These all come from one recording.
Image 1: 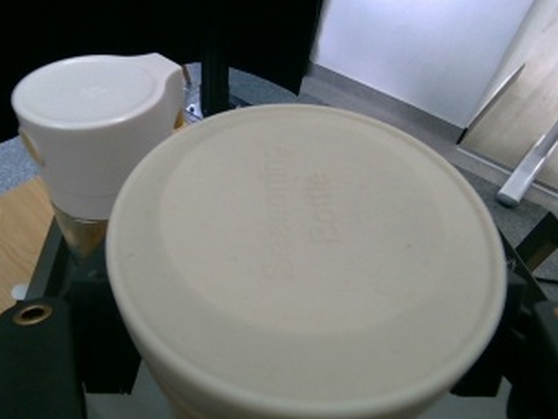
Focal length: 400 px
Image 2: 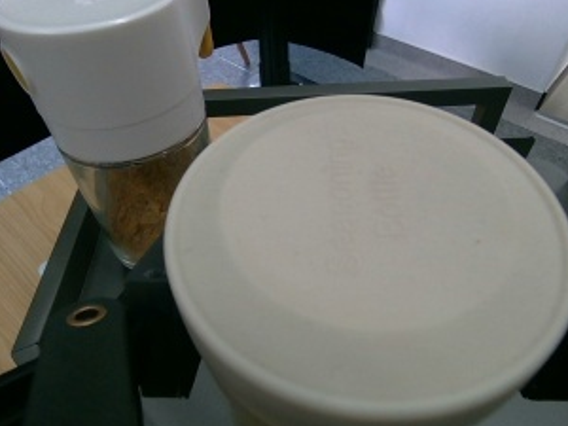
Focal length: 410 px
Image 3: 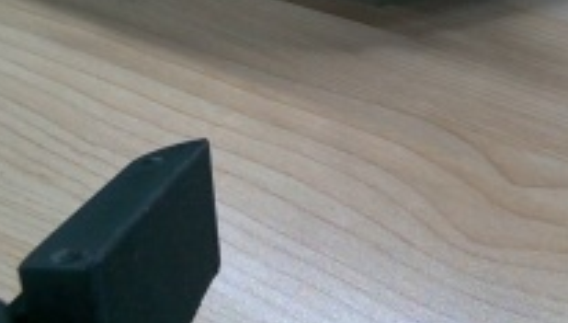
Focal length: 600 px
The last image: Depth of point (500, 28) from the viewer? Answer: In camera coordinates, point (500, 28) has a depth of 0.214 m.
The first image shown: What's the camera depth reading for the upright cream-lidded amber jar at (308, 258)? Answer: Seen from the camera, the upright cream-lidded amber jar at (308, 258) lies at a depth of 0.070 m.
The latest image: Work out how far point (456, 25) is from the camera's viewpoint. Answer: Point (456, 25) has a depth from the camera of 0.219 m.
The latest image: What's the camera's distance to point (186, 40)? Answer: Looking through the camera, point (186, 40) is about 0.243 m away.
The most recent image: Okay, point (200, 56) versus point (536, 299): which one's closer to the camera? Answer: Comparing point (200, 56) with point (536, 299), the nearer to the camera is point (536, 299).
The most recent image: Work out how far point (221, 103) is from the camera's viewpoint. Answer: The estimated depth of point (221, 103) from the camera is 0.209 m.
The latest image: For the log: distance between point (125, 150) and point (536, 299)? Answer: Measured point to point, point (125, 150) and point (536, 299) are 0.132 m apart.
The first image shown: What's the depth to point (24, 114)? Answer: The distance from the camera to point (24, 114) is 0.127 m.
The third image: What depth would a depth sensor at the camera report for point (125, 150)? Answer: The camera sees point (125, 150) at a depth of 0.202 m.
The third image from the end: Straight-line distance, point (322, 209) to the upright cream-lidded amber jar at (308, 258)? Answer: The distance from point (322, 209) to the upright cream-lidded amber jar at (308, 258) is 0.012 m.
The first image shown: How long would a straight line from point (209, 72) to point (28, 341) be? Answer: The distance separating point (209, 72) and point (28, 341) is roughly 1.543 m.
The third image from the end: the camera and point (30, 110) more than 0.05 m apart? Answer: Yes.
